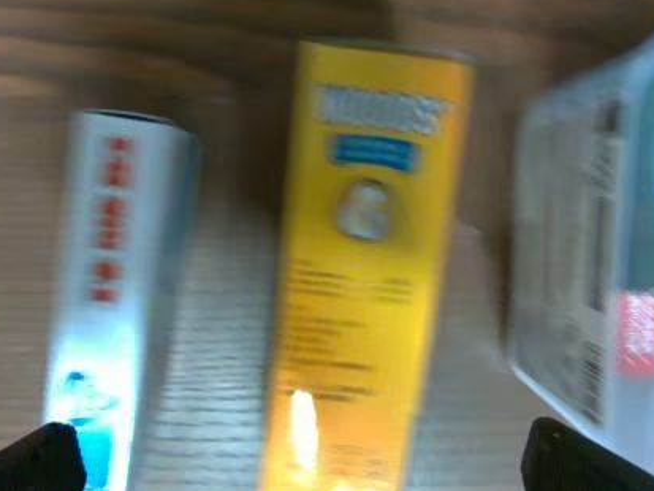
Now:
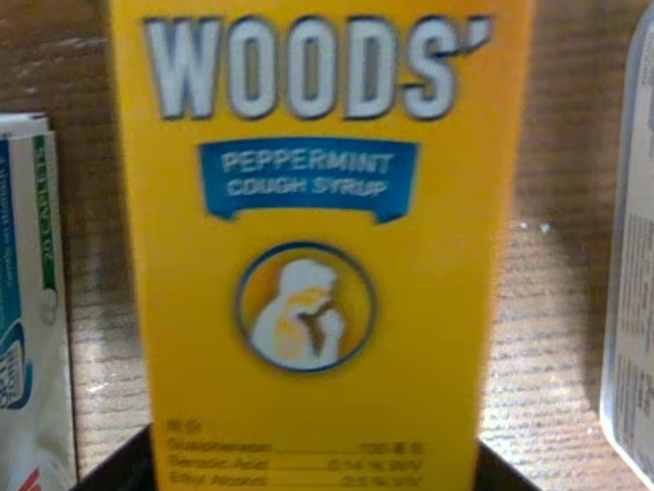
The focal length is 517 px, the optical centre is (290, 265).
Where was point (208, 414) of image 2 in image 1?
[308, 258]
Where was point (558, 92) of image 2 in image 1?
[481, 154]
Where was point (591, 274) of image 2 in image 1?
[502, 264]
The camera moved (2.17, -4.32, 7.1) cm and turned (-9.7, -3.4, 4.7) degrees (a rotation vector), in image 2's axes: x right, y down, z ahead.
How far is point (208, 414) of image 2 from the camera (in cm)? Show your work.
In image 1: (308, 258)
Lens distortion: small
With the camera's turn undone = (308, 258) rotated by (9.7, 3.4, -4.7) degrees = (335, 167)
Parallax in y = 167 - 414 = -247 px
Pixels from centre = 167 - 265 = -98 px
Depth = (focal length * move down - pixels from centre * move ahead) / parallax = (517 * (-4.32) - (-98) * 7.1) / (-247) = (-2233.44 - (-695.8)) / (-247) = -1537.64 / (-247) = 6.2 cm
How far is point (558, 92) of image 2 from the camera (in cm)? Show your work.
In image 1: (481, 154)
Lens distortion: small
With the camera's turn undone = (481, 154) rotated by (9.7, 3.4, -4.7) degrees = (514, 36)
Parallax in y = 36 - 92 = -56 px
Pixels from centre = 36 - 265 = -229 px
Depth = (focal length * move down - pixels from centre * move ahead) / parallax = (517 * (-4.32) - (-229) * 7.1) / (-56) = (-2233.44 - (-1625.9)) / (-56) = -607.54 / (-56) = 10.8 cm
